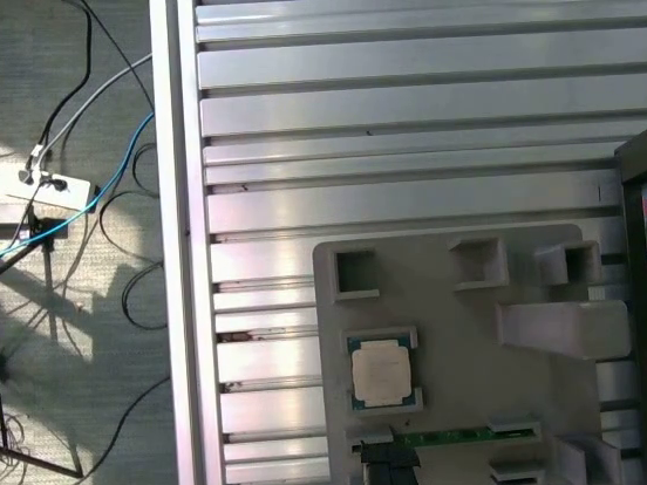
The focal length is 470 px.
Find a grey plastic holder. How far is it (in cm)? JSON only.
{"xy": [580, 330], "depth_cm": 22.9}
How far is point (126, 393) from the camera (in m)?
1.167
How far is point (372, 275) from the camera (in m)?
0.364
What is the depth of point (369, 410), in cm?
34.8
